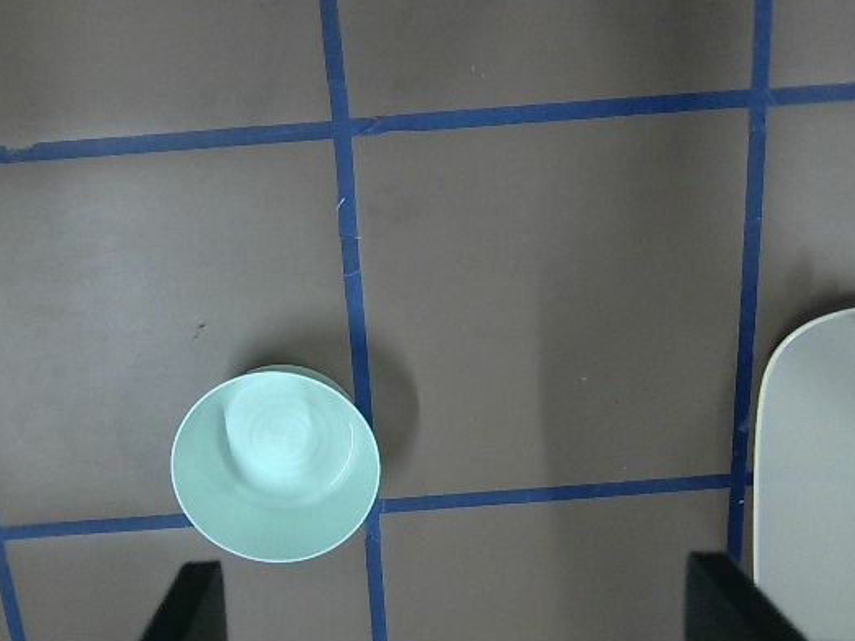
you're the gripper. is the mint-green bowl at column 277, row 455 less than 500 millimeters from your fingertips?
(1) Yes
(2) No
1
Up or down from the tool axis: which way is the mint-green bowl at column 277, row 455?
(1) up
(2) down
2
